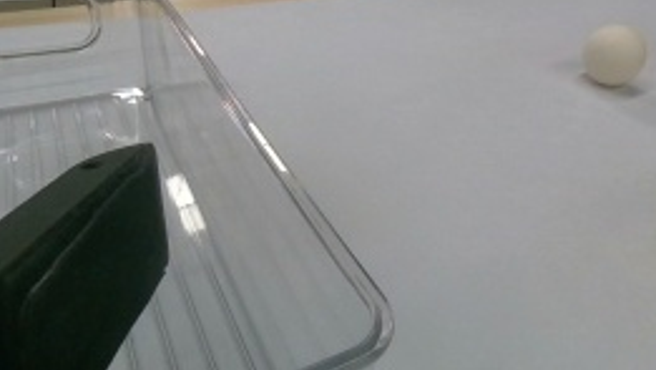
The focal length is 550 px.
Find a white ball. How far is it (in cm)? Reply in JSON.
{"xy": [617, 49], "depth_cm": 34.1}
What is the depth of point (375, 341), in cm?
8.9
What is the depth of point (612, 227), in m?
0.23
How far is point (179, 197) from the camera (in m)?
0.23
